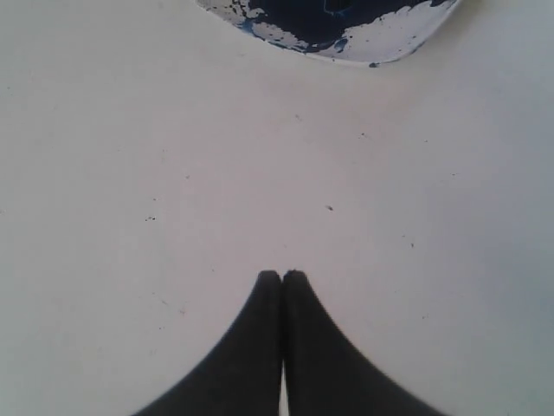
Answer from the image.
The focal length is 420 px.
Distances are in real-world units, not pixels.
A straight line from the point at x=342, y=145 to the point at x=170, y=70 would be 18 centimetres long.
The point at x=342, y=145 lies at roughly 30 centimetres from the camera.
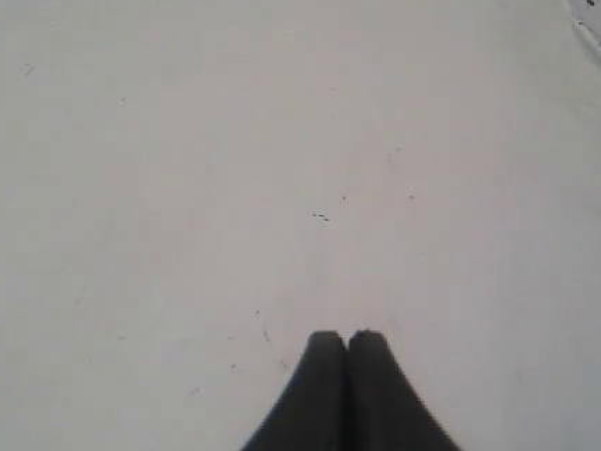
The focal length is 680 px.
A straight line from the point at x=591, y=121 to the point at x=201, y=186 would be 20 centimetres long.
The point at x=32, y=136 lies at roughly 41 centimetres from the camera.
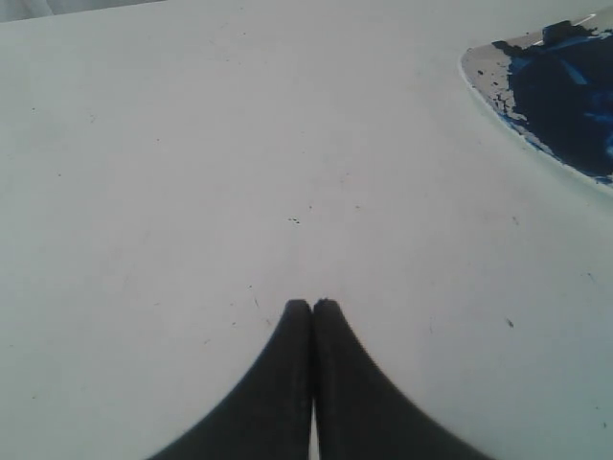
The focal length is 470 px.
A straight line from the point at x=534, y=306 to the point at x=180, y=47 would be 46 centimetres long.
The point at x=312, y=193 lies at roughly 34 centimetres from the camera.
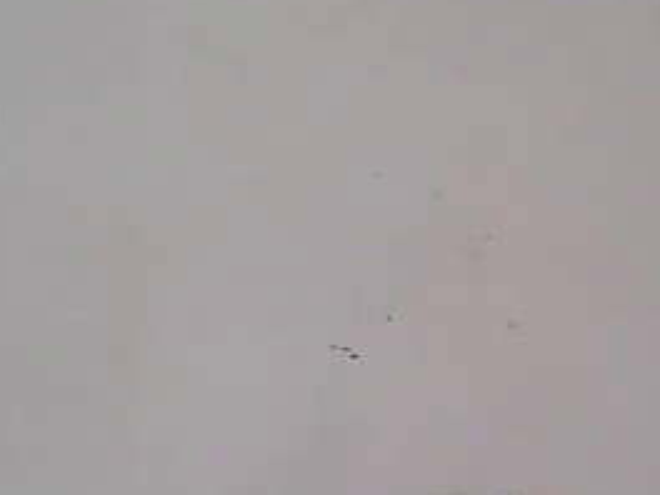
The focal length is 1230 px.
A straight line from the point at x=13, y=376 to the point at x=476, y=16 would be 21 centimetres long.
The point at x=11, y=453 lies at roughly 31 centimetres from the camera.
